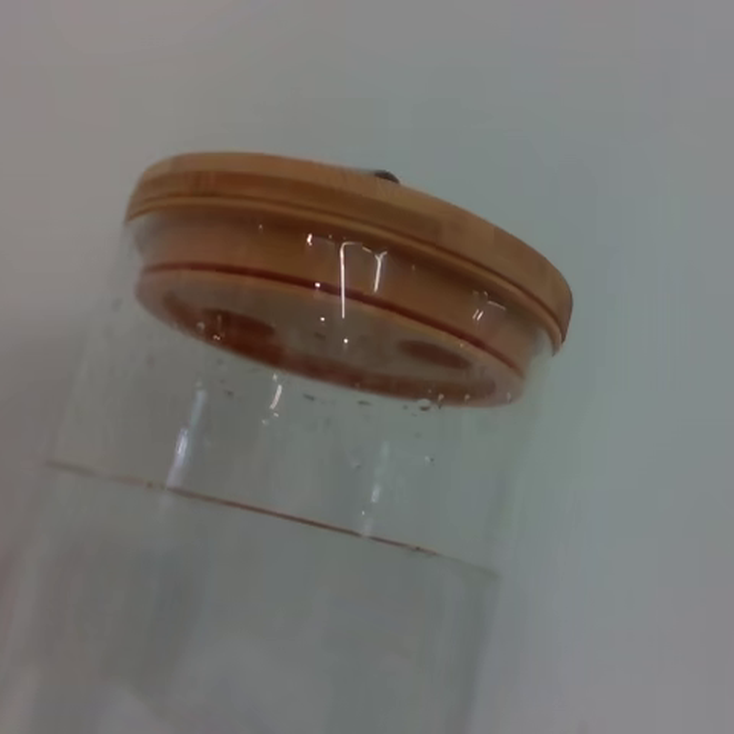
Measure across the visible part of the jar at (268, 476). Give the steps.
Actual size ≈ 18.8 cm
Edges: (64, 424), (505, 536)
Apparent size = √((505 - 64)² + (536 - 424)²) = 455 px
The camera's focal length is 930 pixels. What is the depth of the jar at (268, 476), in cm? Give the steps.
Depth = focal length × actual size / apparent size = 930 × 18.8 / 455 = 38.4 cm
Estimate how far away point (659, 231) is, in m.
0.431
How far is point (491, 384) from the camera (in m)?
0.296
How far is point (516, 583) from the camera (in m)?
0.404
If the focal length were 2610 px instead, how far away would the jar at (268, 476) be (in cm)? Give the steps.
Depth = focal length × actual size / apparent size = 2610 × 18.8 / 455 = 107.8 cm
